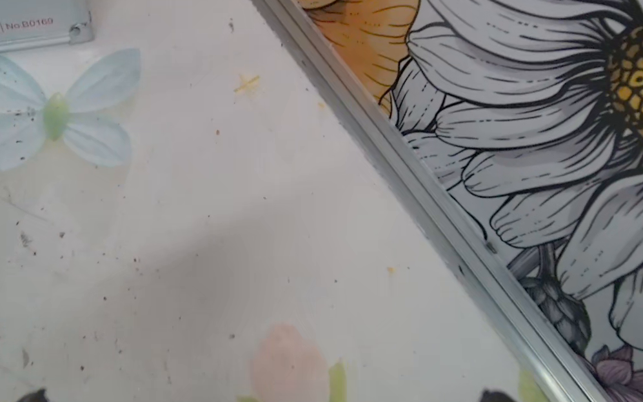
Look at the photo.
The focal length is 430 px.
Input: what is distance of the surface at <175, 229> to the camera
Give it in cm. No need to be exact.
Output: 24 cm
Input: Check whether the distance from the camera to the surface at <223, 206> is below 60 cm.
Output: yep
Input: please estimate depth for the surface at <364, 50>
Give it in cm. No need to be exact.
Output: 37 cm
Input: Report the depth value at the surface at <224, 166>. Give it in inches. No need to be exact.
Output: 10 in
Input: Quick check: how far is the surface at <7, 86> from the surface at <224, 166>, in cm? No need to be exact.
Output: 14 cm
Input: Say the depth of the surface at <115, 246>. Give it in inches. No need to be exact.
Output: 9 in
